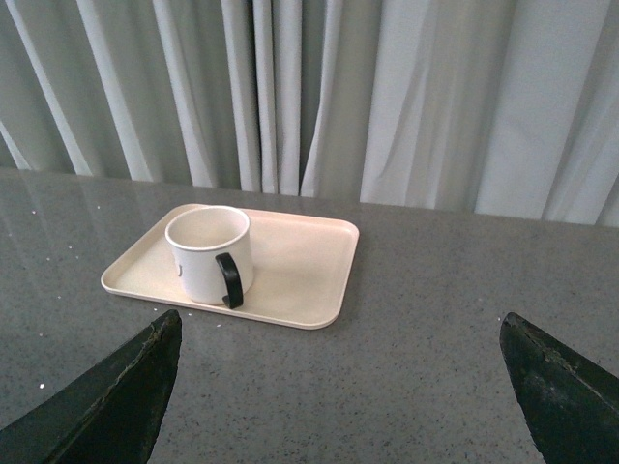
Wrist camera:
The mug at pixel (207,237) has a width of 8.3 cm.
